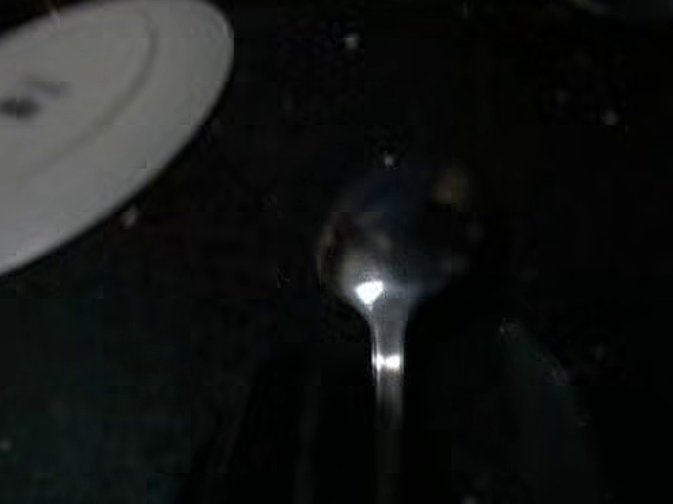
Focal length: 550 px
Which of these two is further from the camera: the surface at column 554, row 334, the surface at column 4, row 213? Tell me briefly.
It would be the surface at column 4, row 213.
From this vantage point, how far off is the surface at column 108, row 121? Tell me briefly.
Roughly 23.0 cm from the viewpoint.
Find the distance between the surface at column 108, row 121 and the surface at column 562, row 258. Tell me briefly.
18.7 cm or so.
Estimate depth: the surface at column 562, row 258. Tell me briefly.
I'd say 12.5 cm.
